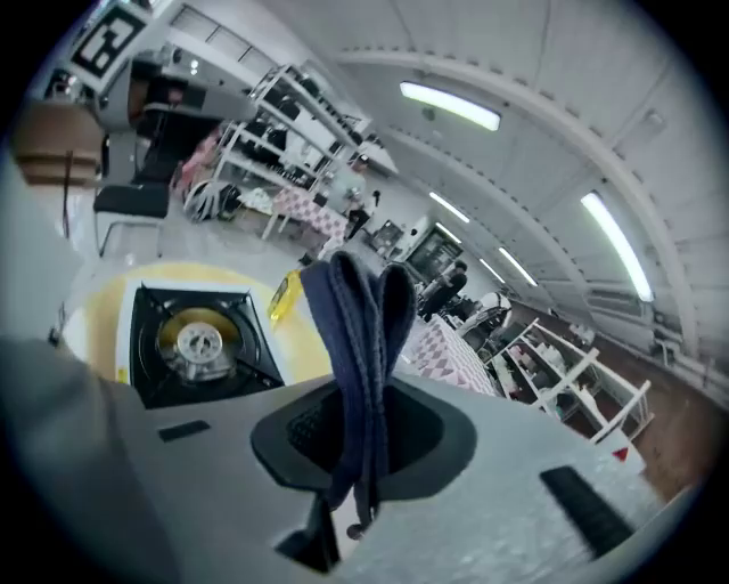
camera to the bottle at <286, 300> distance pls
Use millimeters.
Roughly 401 millimeters from the viewpoint.
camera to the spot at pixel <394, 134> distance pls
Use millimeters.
Roughly 2975 millimeters from the viewpoint.
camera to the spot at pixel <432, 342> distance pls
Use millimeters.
Roughly 1183 millimeters from the viewpoint.
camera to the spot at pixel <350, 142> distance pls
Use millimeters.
Roughly 2491 millimeters from the viewpoint.
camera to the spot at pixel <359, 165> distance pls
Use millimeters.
Roughly 2190 millimeters from the viewpoint.
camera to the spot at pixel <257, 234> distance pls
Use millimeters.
Roughly 1965 millimeters from the viewpoint.
